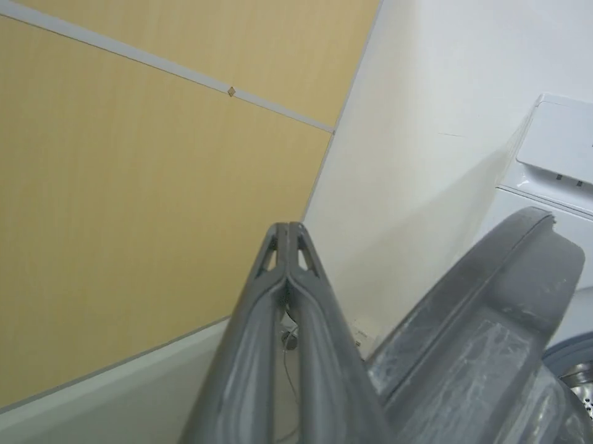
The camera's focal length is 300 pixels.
Looking from the camera, how much further away is the point at (221, 235) than the point at (286, 40)?
0.127 m
What's the distance to the point at (382, 330) from the camera position?
1.062 m
Which one is more in the foreground, the point at (410, 156) or the point at (1, 50)?
the point at (1, 50)
